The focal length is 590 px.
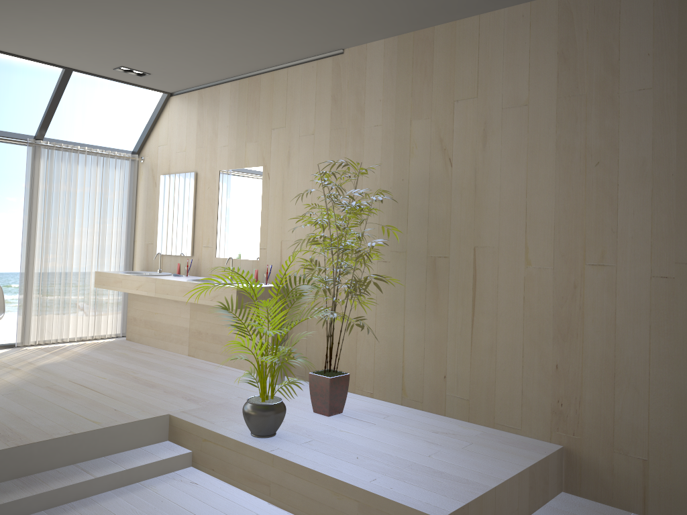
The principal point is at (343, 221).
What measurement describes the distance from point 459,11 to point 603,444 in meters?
2.85

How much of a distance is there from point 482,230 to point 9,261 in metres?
14.4

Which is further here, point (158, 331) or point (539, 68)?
point (158, 331)

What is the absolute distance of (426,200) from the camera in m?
4.26

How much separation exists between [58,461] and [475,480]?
2.30 meters

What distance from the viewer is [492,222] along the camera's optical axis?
12.8 feet

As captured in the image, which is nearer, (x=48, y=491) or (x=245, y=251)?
(x=48, y=491)

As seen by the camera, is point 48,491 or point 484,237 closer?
point 48,491

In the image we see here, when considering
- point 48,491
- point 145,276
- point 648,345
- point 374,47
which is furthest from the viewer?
point 145,276

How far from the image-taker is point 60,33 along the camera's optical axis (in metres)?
4.76

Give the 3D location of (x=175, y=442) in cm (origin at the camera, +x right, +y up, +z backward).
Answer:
(-108, -142, -382)

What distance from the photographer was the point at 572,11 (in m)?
3.64

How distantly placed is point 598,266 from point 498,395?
1.05 m

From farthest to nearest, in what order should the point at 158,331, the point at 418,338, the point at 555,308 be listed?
the point at 158,331
the point at 418,338
the point at 555,308

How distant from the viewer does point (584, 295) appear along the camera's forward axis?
11.5 ft

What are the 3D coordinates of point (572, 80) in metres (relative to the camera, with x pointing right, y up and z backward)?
(1.39, 0.86, -3.61)

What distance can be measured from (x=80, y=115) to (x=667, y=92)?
1546 centimetres

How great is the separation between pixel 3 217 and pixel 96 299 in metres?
10.1

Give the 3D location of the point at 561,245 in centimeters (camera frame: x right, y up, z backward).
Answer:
(132, -14, -360)

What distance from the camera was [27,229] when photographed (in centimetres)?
593

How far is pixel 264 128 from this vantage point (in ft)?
18.0

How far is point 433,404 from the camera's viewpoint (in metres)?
4.14

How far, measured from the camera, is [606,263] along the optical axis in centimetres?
342
